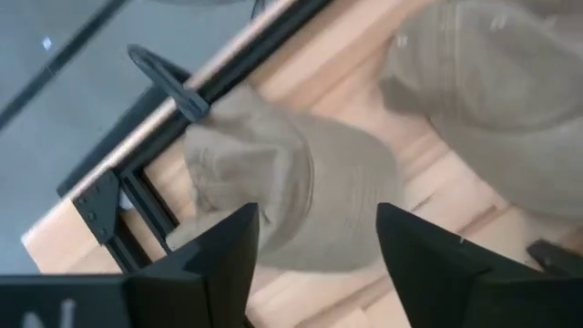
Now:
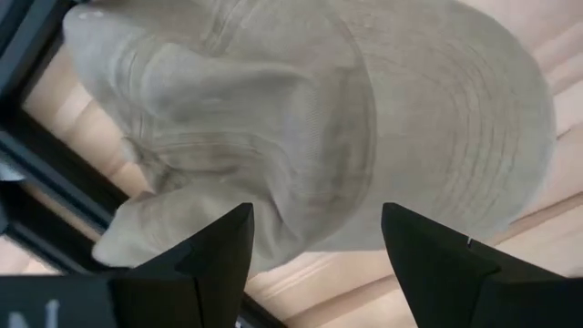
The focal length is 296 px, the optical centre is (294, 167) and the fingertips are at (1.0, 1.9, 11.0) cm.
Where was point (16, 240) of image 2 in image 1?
[111, 248]
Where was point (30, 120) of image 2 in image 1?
[146, 178]
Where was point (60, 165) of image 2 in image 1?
[155, 201]
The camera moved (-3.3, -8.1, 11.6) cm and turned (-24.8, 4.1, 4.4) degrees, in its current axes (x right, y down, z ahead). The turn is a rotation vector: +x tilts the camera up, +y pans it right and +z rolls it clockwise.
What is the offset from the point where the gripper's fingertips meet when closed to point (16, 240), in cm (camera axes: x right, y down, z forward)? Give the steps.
Match in image 1: (111, 248)
Lens distortion: small
Corrected for the turn = (111, 248) rotated by (24.8, -4.1, -4.4) degrees = (89, 133)
Disparity in y = 133 - 240 = -107 px
Pixels from centre = 133 - 167 = -34 px
Depth = (focal length * move down - pixels from centre * move ahead) / disparity = (296 * (-8.1) - (-34) * 11.6) / (-107) = (-2397.6 - (-394.4)) / (-107) = -2003.2 / (-107) = 18.7 cm
Right of the camera ~ -17.7 cm
Down from the camera ~ 4.7 cm
From the fingertips = (right, down, depth) - fingertips = (-17.7, 4.7, 18.7) - (1.0, 1.9, 11.0) = (-18.7, 2.8, 7.7) cm
Between the fingers? no
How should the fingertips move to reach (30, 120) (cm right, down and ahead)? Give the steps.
Match in image 1: (146, 178)
Lens distortion: small
Corrected for the turn = (146, 178) rotated by (24.8, -4.1, -4.4) degrees = (102, 55)
Disparity in x = 102 - 30 = 72 px
Pixels from centre = 102 - 294 = -192 px
Depth = (focal length * move right - pixels from centre * move ahead) / disparity = (296 * (-3.3) - (-192) * 11.6) / 72 = (-976.8 - (-2227.2)) / 72 = 1250.4 / 72 = 17.4 cm
Right of the camera ~ -15.7 cm
Down from the camera ~ -2.8 cm
From the fingertips = (right, down, depth) - fingertips = (-15.7, -2.8, 17.4) - (1.0, 1.9, 11.0) = (-16.7, -4.7, 6.4) cm
Between the fingers? no
